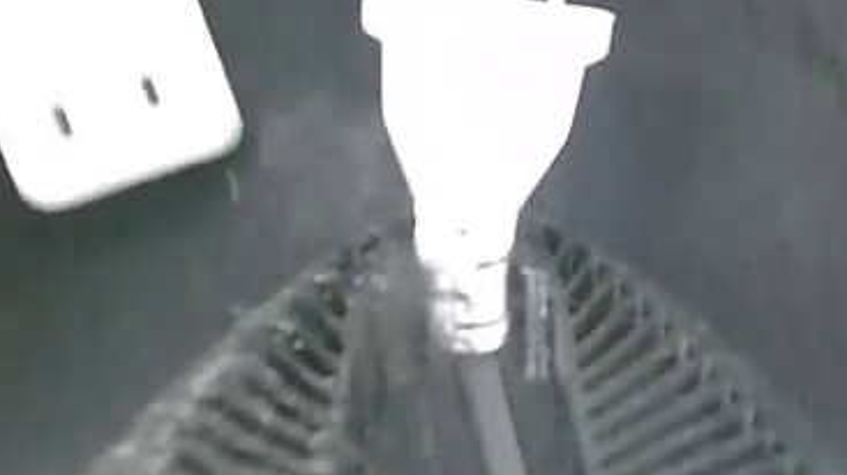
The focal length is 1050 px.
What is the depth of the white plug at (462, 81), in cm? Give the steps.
True size ≈ 2.2 cm
Endpoints: (385, 54), (572, 121)
Apparent size = sqrt((572 - 385)^2 + (121 - 54)^2) = 199 px
Depth = focal length * true size / apparent size = 1050 * 2.2 / 199 = 11.6 cm
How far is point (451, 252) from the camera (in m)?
0.12
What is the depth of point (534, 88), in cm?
11.3
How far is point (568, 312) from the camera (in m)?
0.11
